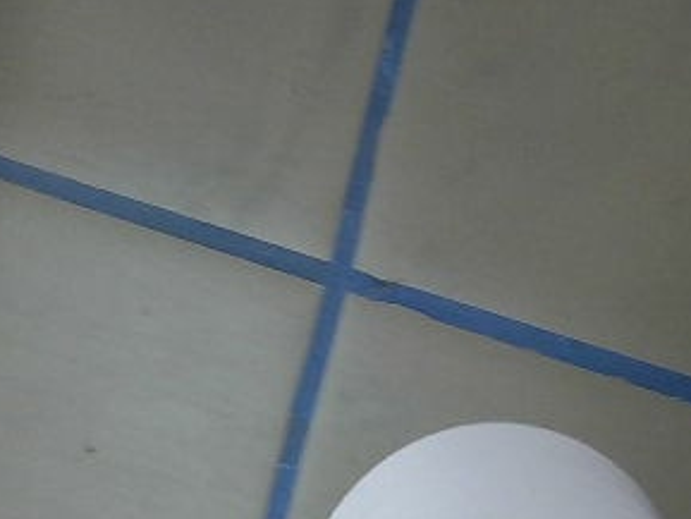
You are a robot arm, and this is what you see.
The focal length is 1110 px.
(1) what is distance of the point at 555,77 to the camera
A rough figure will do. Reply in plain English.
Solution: 433 mm.
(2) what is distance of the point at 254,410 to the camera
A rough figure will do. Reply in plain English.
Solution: 483 mm.
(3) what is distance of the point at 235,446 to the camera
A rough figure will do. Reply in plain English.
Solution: 487 mm.
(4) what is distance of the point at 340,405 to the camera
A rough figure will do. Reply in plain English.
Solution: 468 mm.
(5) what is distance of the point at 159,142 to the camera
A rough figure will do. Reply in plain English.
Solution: 497 mm.
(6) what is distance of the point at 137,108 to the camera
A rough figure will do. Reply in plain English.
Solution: 501 mm.
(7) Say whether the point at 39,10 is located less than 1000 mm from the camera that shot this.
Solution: yes
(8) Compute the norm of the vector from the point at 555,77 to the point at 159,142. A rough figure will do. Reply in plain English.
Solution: Close to 174 mm.
